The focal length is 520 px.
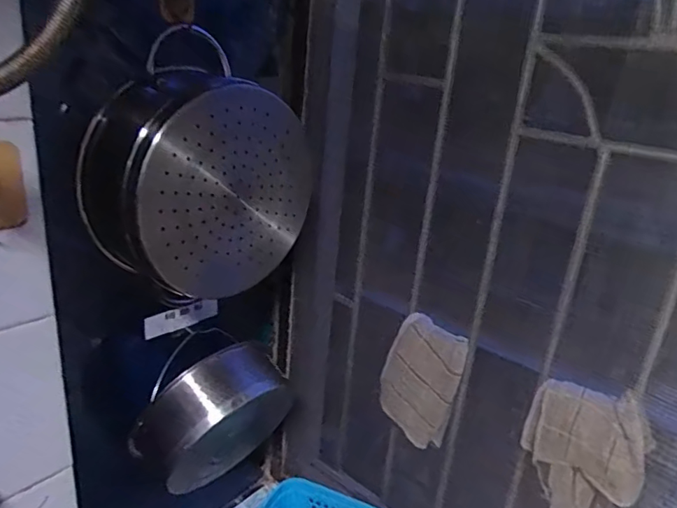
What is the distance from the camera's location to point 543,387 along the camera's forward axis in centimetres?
66.2

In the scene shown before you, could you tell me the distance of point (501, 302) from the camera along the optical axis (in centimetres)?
68.9

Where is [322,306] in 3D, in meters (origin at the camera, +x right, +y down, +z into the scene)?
(-0.026, 0.083, 0.828)

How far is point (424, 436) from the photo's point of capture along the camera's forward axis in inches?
29.97

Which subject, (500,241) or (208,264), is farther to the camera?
(500,241)

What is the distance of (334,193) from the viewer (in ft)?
2.570

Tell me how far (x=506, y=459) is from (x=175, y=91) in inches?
25.06

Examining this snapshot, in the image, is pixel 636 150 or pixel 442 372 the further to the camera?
pixel 442 372

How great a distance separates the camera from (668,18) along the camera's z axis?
50.6 cm

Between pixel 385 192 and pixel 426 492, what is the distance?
477 millimetres

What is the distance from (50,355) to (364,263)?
0.496m

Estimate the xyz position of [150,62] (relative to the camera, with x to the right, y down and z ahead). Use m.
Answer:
(-0.190, -0.193, 0.528)

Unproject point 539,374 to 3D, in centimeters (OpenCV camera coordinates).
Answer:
(25.6, 15.3, 66.4)

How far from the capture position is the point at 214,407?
592mm

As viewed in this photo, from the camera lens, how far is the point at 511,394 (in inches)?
28.13

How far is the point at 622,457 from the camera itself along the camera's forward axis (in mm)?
598

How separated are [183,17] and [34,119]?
0.255m

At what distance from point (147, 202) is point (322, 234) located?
354 millimetres

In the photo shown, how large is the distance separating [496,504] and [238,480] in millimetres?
413

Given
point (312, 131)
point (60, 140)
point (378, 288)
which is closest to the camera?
point (60, 140)

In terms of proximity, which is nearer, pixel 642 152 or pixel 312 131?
pixel 642 152

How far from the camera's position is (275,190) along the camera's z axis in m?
0.593

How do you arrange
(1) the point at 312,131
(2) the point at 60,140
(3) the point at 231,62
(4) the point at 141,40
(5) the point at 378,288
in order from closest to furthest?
1. (2) the point at 60,140
2. (4) the point at 141,40
3. (3) the point at 231,62
4. (1) the point at 312,131
5. (5) the point at 378,288
